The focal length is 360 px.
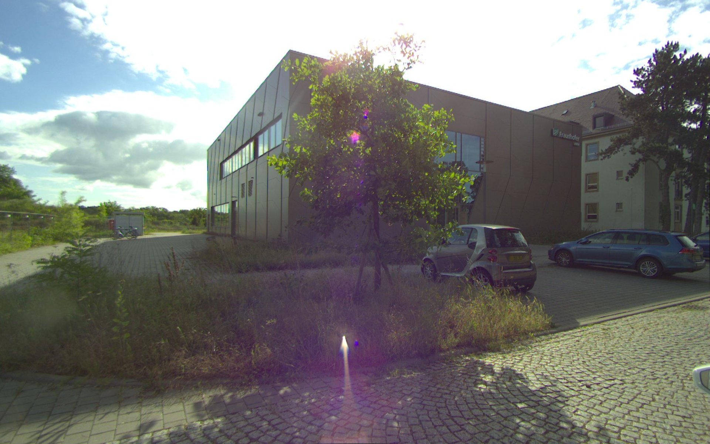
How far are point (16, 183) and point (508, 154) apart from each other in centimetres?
7647

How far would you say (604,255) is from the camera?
12639 mm

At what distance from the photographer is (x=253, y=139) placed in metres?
26.0

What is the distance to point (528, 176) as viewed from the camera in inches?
1154

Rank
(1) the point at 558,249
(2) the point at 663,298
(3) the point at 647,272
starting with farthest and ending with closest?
(1) the point at 558,249 > (3) the point at 647,272 > (2) the point at 663,298

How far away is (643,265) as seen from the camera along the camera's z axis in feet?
37.9

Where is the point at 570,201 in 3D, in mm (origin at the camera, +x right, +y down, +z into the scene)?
(18807, -1974, 32160)

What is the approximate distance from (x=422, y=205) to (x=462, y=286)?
1.74 meters

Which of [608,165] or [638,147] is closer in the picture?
[638,147]

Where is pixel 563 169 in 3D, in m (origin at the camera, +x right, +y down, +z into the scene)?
(17.80, -4.59, 31.58)

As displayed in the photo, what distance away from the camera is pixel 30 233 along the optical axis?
23.6 metres

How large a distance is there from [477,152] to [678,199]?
1353 inches

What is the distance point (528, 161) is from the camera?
2926 centimetres

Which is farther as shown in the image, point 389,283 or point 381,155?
point 389,283

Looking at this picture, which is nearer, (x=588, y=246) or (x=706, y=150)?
(x=588, y=246)

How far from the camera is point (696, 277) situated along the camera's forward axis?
1104 centimetres

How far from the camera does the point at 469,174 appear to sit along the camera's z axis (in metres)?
6.51

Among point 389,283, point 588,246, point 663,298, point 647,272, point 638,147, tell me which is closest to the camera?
point 389,283

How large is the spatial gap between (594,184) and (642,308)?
4244 centimetres

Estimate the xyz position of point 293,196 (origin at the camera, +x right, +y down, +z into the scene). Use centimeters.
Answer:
(-339, -141, 1912)

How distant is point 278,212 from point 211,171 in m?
24.0

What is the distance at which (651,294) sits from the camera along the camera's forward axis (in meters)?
8.40

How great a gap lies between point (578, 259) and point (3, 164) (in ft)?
307
